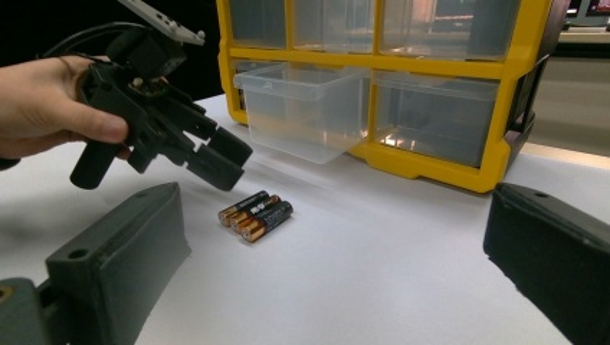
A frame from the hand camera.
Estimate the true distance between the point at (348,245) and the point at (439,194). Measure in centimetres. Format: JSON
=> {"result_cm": 11.7}
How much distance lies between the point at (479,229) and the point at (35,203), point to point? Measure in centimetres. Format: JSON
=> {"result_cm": 41.2}
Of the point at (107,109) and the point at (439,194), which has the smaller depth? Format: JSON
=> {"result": "point at (107,109)"}
